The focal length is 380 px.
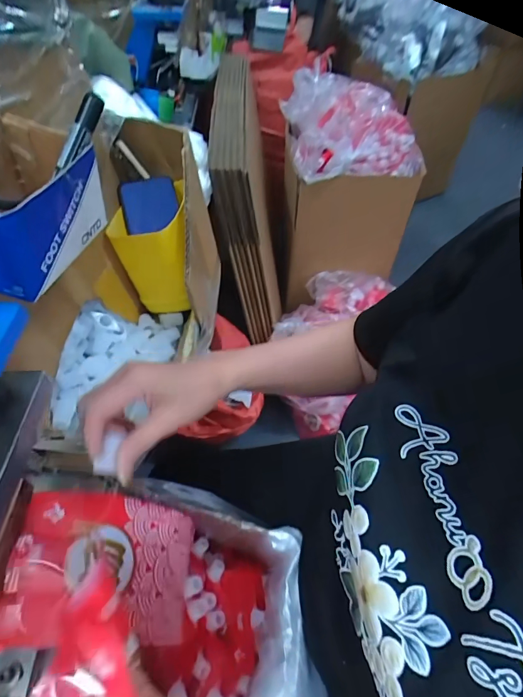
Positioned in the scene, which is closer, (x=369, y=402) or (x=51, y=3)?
(x=369, y=402)

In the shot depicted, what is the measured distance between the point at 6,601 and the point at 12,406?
0.495ft

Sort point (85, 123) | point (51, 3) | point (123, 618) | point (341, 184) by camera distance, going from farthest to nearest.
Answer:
point (341, 184), point (51, 3), point (85, 123), point (123, 618)

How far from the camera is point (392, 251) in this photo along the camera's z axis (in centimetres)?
131.5

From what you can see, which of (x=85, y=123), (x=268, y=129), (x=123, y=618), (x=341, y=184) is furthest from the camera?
(x=268, y=129)

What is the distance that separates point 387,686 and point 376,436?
13.7 centimetres

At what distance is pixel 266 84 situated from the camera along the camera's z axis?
1.606 metres

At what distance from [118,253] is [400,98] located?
1.787m

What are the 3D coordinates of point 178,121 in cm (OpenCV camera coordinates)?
(-25.3, -69.2, 116.9)

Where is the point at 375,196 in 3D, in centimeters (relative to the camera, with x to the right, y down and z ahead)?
(35.1, -46.9, 118.4)

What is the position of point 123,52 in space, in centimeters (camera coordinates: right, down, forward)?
(-33.9, -73.0, 94.5)

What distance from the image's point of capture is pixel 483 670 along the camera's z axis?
175 millimetres

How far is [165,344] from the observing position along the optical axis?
52.3 centimetres

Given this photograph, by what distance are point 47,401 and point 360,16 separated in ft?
8.509

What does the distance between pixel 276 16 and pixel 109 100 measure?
1087 millimetres

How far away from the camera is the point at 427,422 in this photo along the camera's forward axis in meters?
0.259

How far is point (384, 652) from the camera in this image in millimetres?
214

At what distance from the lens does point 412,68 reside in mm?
1695

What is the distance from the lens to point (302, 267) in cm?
130.5

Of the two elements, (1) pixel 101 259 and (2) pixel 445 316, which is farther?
(1) pixel 101 259

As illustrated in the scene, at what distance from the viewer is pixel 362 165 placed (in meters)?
1.145

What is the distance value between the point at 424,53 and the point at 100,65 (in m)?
1.517
